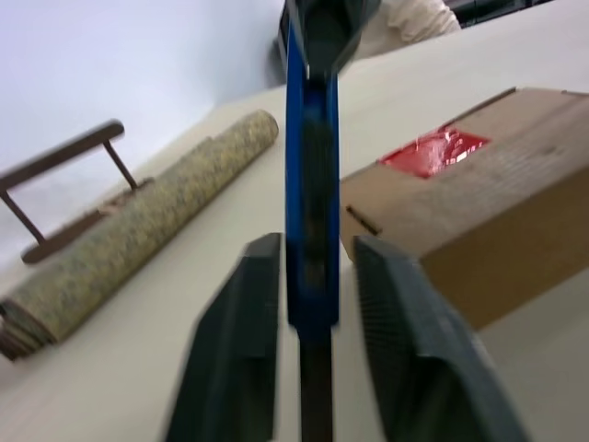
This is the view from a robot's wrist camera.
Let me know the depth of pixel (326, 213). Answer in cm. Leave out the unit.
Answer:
9.1
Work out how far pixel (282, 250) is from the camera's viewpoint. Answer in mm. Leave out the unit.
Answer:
100
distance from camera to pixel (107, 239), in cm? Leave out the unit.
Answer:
30.2
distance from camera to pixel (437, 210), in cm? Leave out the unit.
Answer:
13.8
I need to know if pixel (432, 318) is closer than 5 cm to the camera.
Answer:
No
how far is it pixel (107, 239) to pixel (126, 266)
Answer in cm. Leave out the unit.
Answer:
2.7
